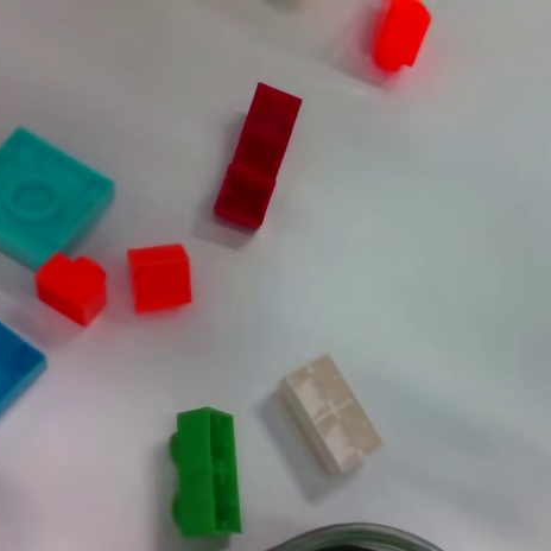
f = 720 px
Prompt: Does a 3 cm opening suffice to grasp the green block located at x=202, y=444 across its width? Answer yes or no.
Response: yes

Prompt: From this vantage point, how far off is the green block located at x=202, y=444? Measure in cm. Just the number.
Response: 19.4

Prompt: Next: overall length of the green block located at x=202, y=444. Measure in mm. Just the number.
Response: 33

